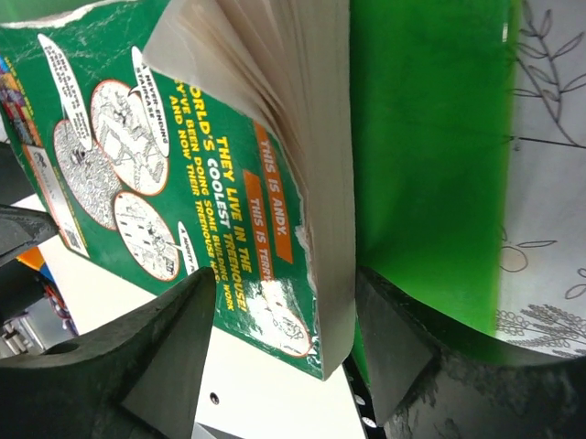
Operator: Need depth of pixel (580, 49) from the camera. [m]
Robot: About 0.09 m
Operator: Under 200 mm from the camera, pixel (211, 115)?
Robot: Yes
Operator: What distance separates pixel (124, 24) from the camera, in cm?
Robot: About 12 cm
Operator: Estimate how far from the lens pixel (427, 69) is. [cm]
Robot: About 11 cm
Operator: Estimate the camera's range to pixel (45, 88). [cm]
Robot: About 16 cm
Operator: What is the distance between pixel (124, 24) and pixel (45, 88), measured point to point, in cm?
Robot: About 7 cm
